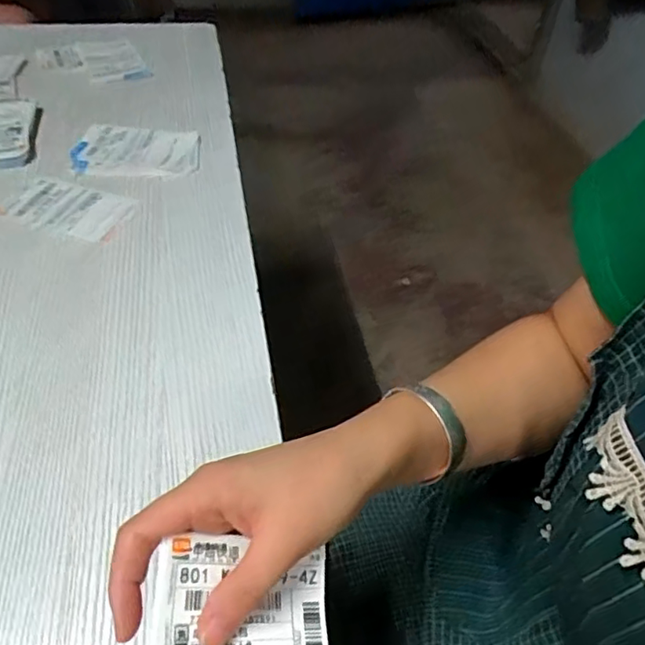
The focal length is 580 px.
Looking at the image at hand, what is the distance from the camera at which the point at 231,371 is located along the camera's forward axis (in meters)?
0.462

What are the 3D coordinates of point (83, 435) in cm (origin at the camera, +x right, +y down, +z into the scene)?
(-17.1, 8.1, 40.9)

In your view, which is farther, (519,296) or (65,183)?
(519,296)

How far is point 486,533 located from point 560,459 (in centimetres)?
14.0

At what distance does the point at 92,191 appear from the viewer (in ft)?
1.956

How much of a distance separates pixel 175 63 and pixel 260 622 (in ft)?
3.084

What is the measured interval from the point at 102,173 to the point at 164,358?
272 millimetres

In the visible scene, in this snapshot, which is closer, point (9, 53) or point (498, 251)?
point (9, 53)

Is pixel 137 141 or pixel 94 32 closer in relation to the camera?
pixel 137 141

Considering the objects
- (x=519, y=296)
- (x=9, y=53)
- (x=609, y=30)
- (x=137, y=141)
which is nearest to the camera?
(x=137, y=141)

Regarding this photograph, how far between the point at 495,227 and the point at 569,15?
902 millimetres

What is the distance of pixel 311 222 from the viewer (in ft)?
5.515

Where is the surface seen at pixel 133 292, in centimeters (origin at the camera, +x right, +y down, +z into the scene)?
(-17.0, -2.7, 51.5)

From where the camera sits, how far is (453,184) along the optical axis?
6.071ft

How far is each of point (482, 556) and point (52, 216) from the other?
0.497 metres

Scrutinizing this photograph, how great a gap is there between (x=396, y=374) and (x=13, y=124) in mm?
935

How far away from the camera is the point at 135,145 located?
25.97 inches

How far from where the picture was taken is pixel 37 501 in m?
0.370

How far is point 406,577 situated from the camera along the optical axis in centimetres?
41.7

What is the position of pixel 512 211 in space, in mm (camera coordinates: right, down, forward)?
(610, -356, 1866)

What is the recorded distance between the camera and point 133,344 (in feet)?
1.546

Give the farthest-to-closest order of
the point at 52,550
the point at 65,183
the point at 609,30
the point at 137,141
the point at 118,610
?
the point at 609,30
the point at 137,141
the point at 65,183
the point at 52,550
the point at 118,610

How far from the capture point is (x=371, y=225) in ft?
5.498
